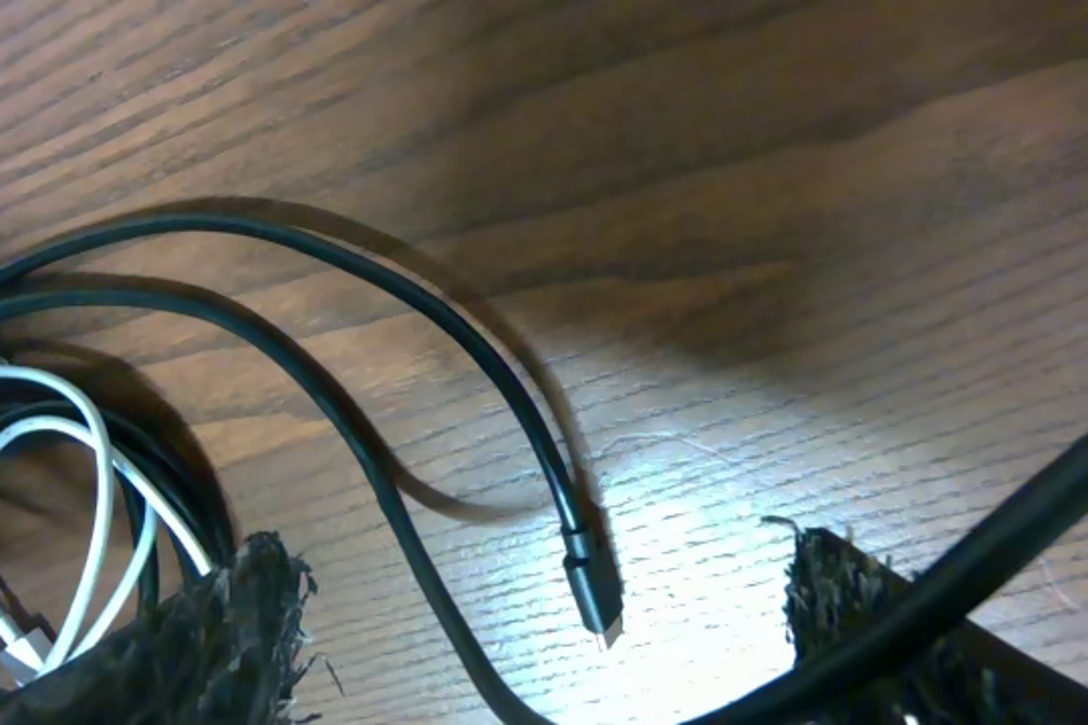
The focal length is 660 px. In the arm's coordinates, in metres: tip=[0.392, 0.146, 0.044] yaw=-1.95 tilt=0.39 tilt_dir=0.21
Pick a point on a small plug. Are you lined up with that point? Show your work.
Small plug: pixel (591, 566)
Spot straight below the gripper: (579, 498)
Gap right in the image ≈ 0.003 m
Gap up in the image ≈ -0.015 m
Image right, in the arm's axes = (cos(yaw), sin(yaw)) = (cos(-1.95), sin(-1.95)) = (-0.370, -0.929)
Image up, in the arm's axes = (-sin(yaw), cos(yaw)) = (0.929, -0.370)
Move = gap right * image right + gap up * image up = 0.003 * (-0.370, -0.929) + (-0.015) * (0.929, -0.370) = (-0.015, 0.003) m
New position = tip + move = (0.392, 0.146) + (-0.015, 0.003) = (0.377, 0.149) m
Length of the move = sqrt((-0.015)^2 + 0.003^2) = 0.015 m
Lined up (within 0.02 m)? 0.015 < 0.02, so yes
